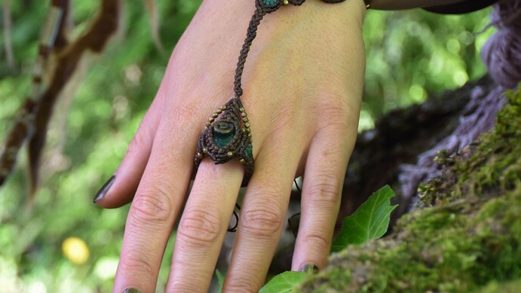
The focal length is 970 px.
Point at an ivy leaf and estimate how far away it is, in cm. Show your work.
Position in the image: (366, 221)
Edge pixels: (335, 251), (393, 191)
Apparent size = √((393 − 335)² + (251 − 191)²) = 83 px
Real size ≈ 3.2 cm
Depth = focal length × real size / apparent size = 970 × 3.2 / 83 = 37.4 cm
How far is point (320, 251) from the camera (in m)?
0.383
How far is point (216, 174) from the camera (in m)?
0.390
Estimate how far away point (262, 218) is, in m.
0.388
